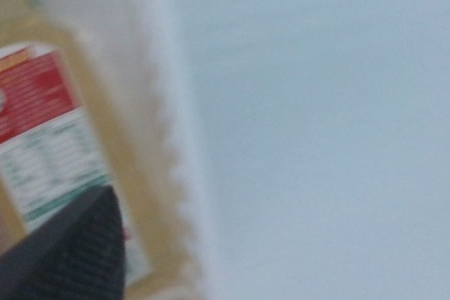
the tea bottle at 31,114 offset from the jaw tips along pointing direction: 0.13 m
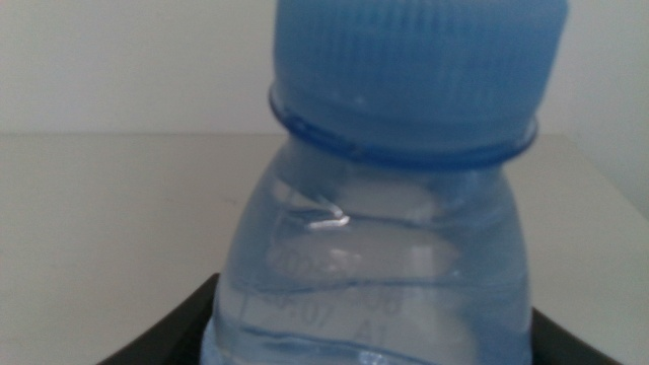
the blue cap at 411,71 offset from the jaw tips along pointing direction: 0.26 m
